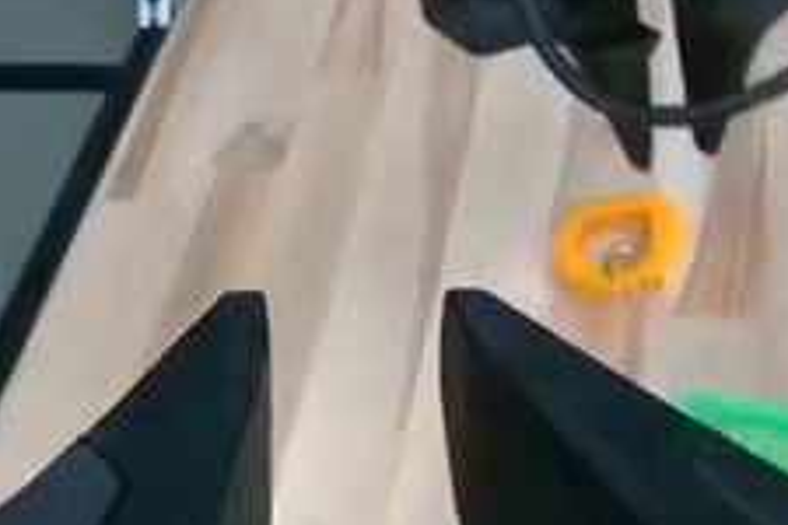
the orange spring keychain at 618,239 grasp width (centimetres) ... 5.2
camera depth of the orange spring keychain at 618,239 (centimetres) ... 48.1
